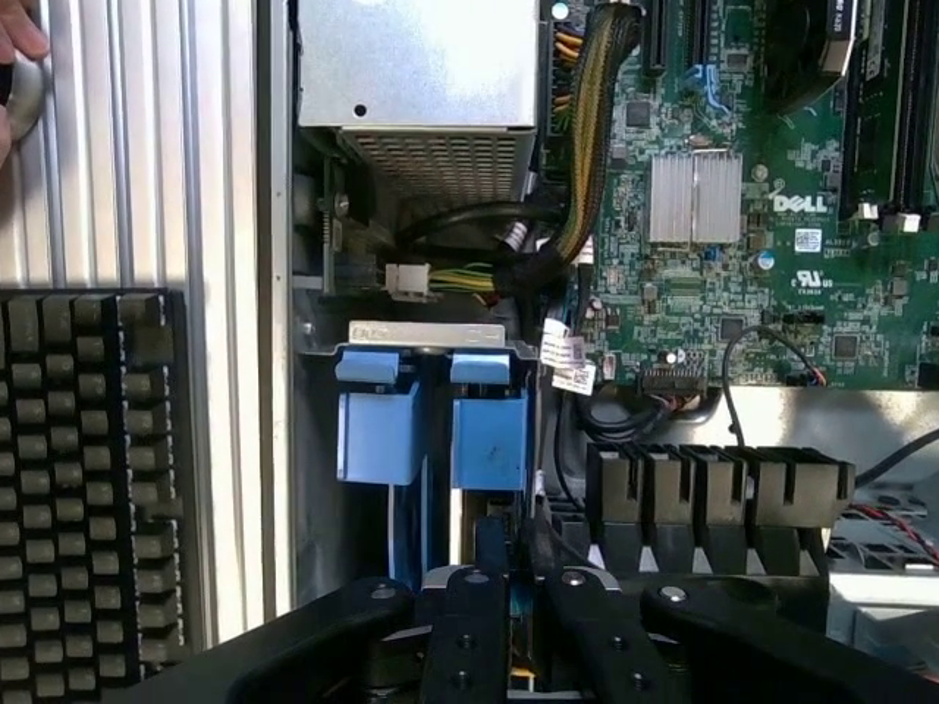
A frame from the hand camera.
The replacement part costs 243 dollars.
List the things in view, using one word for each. Keyboard, motherboard, cables, heatsink, gripper, hand
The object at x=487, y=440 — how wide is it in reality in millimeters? 21
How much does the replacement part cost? The replacement part costs 243 dollars.
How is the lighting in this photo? The lighting is bright overall, with glare on the shiny metal and dark shadows inside the case.
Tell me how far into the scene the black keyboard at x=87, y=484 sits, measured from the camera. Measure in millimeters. 303
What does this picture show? A black gripper is held over the inside of an open Dell computer, with a dark keyboard lying on a ribbed metallic surface to the left.
